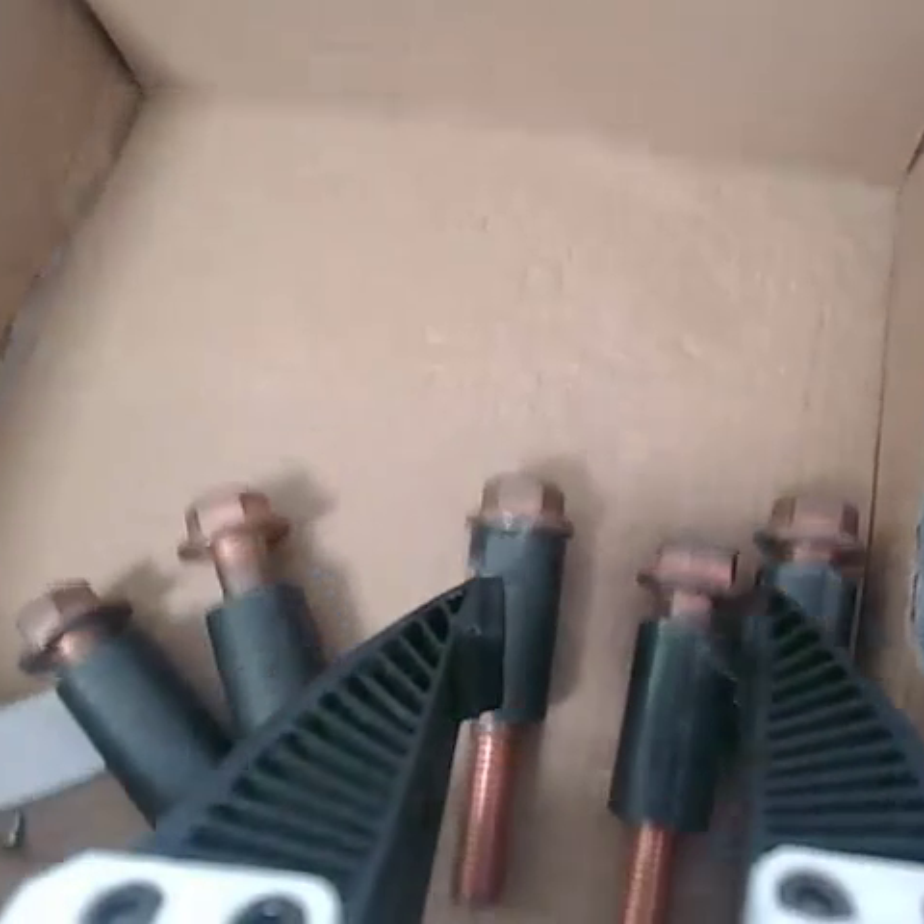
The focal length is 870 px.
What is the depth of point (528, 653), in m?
0.156
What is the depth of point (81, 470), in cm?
18.3
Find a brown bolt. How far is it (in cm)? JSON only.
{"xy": [233, 524], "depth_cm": 16.5}
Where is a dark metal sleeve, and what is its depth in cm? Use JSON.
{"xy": [262, 640], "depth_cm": 15.7}
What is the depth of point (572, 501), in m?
0.178
